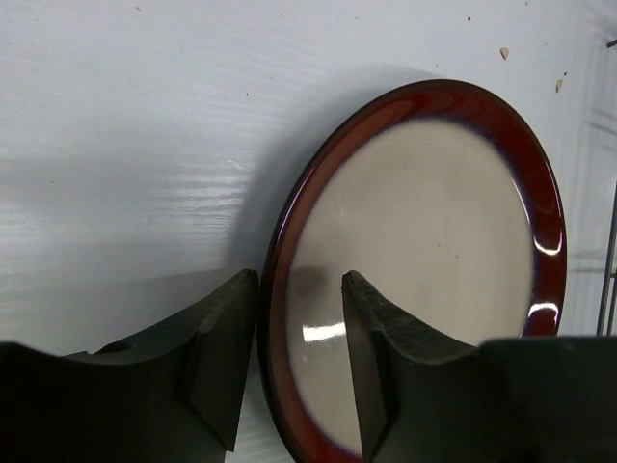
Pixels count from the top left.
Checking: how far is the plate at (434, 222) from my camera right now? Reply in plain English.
I'd say 18.8 centimetres.
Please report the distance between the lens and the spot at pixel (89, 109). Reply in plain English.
11.4 centimetres or so.
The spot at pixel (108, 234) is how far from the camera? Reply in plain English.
It's about 12.0 centimetres away.
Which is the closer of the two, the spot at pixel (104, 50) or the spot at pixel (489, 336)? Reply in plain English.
The spot at pixel (104, 50) is in front.
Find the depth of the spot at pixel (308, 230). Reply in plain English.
I'd say 15.1 centimetres.
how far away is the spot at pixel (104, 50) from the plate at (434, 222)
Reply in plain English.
Just about 15.3 centimetres.
